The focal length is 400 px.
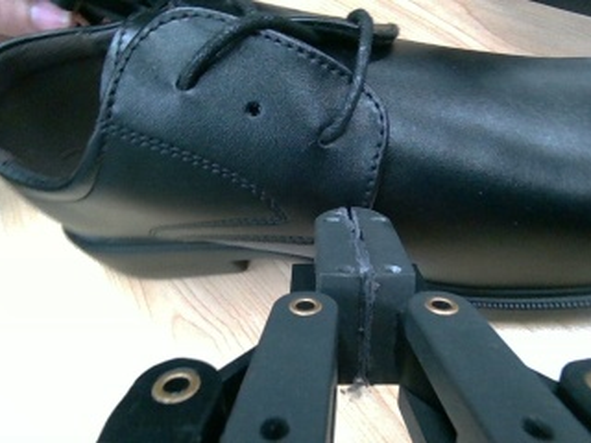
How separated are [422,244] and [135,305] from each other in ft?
0.480

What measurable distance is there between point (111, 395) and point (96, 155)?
0.126 meters

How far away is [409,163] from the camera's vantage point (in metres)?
0.100

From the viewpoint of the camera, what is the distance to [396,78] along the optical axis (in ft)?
0.357

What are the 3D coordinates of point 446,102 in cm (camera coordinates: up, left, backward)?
(3.2, -4.0, -10.5)

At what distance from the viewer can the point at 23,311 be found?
22.7 centimetres

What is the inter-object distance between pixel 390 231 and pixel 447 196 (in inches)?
0.89

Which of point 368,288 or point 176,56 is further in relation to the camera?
point 176,56

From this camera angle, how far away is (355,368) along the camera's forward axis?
0.262 feet

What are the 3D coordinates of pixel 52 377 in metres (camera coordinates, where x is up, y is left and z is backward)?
(-0.075, 0.116, -0.197)

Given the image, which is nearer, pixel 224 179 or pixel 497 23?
pixel 224 179

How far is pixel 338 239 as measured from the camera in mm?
89

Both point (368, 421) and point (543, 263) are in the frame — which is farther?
point (368, 421)

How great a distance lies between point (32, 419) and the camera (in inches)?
7.49

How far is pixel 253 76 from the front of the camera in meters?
0.099

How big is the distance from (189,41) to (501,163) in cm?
9.2

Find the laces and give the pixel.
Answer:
[357, 85]

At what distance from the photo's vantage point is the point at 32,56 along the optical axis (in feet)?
0.403
